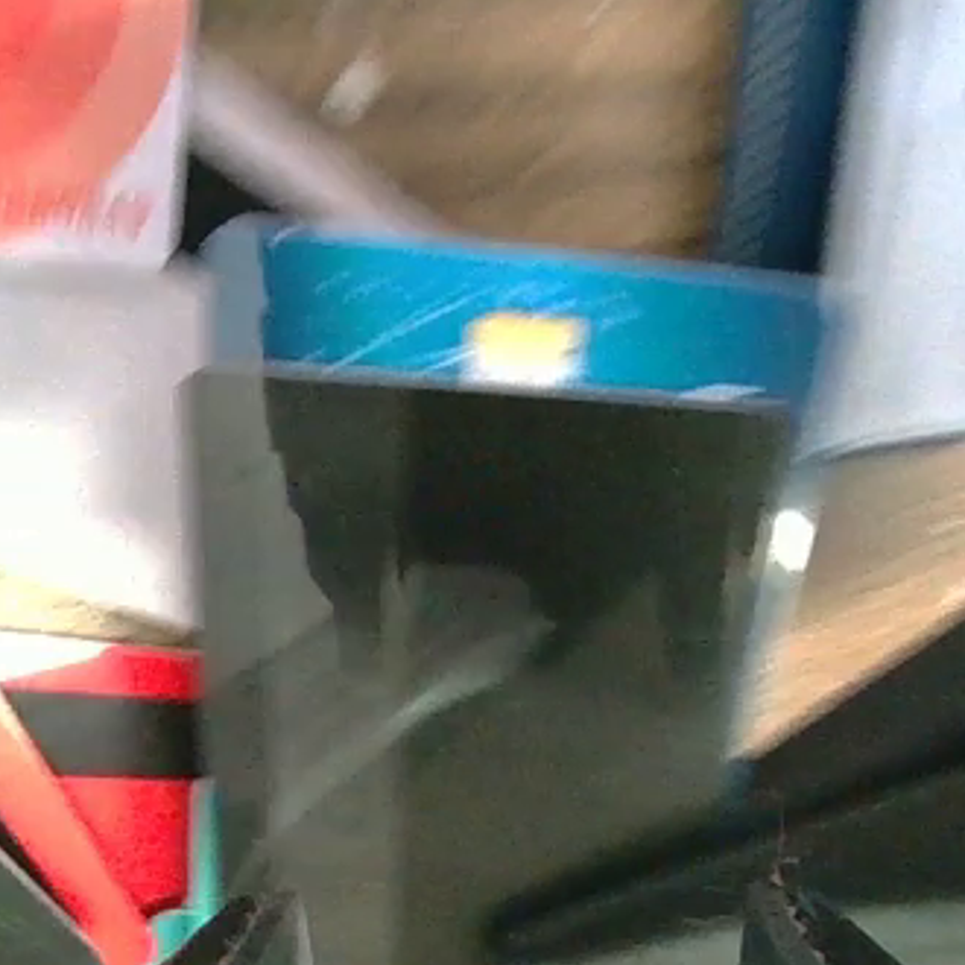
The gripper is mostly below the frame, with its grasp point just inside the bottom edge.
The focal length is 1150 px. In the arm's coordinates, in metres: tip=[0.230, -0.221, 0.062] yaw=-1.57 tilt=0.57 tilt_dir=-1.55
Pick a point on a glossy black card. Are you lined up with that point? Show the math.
Glossy black card: pixel (481, 595)
Where the gripper would land: (365, 773)
Offset right in the image ≈ 0.011 m
Offset up in the image ≈ 0.020 m
Image right, in the arm's axes = (cos(yaw), sin(yaw)) = (cos(-1.57), sin(-1.57)) = (0.001, -1.000)
Image up, in the arm's axes = (-sin(yaw), cos(yaw)) = (1.000, 0.001)
Move = offset right × image right + offset up × image up = 0.011 × (0.001, -1.000) + 0.020 × (1.000, 0.001) = (0.020, -0.011) m
Goal = tip + move = (0.230, -0.221) + (0.020, -0.011) = (0.250, -0.232) m
Length of the move = √(0.020² + (-0.011)²) = 0.023 m
Lined up (within 0.02 m)? 0.023 ≥ 0.02, so no
